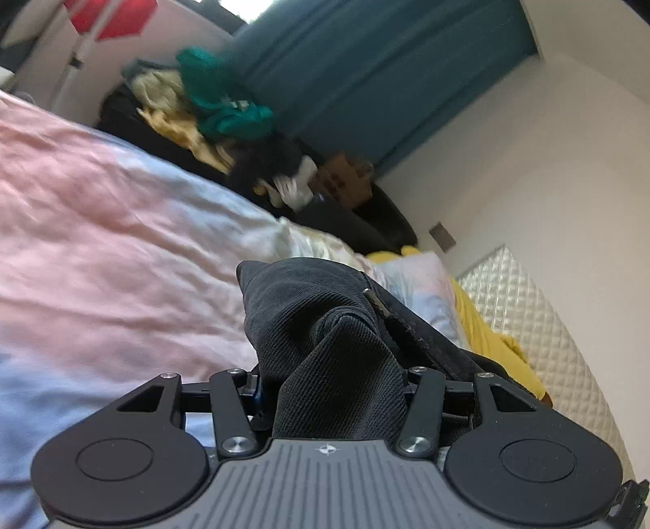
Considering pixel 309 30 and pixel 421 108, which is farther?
pixel 421 108

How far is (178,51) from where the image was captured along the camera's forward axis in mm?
1071

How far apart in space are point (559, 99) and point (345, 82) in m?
1.457

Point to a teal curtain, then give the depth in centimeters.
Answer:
(366, 73), 150.1 centimeters

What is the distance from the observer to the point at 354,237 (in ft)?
4.146

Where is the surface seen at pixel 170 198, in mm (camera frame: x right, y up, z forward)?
(-237, 121, 392)

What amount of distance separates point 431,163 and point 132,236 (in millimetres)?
1996

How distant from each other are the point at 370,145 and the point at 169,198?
1790mm

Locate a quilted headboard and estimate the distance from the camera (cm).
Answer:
(541, 318), 106.9 cm

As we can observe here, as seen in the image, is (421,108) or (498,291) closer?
(498,291)

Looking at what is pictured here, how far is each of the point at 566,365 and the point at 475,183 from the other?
1165 millimetres

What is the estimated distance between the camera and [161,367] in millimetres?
247

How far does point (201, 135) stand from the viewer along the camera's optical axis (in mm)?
1084

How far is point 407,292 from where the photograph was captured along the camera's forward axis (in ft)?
3.298

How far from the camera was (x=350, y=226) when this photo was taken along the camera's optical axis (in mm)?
1242

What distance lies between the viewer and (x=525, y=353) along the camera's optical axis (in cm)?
105.2

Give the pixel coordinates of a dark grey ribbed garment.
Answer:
[325,325]

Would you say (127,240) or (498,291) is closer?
(127,240)

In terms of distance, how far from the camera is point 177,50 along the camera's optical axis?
1067mm

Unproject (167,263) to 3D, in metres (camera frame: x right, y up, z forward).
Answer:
(-0.199, 0.022, 0.334)
